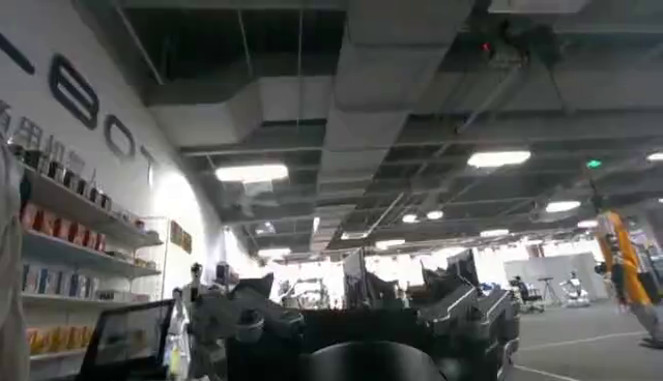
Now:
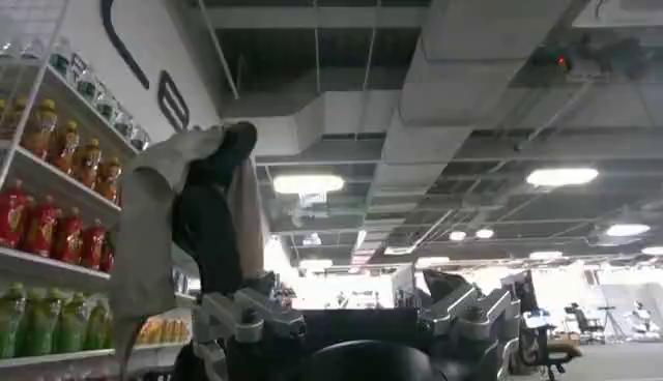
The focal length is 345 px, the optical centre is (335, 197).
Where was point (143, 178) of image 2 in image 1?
moved
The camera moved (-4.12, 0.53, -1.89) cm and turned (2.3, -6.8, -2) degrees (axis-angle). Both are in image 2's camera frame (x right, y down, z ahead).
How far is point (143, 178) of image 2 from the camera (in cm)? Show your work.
Same point in image 1: it moved, so can't triangulate
Depth ≈ 30.2 cm
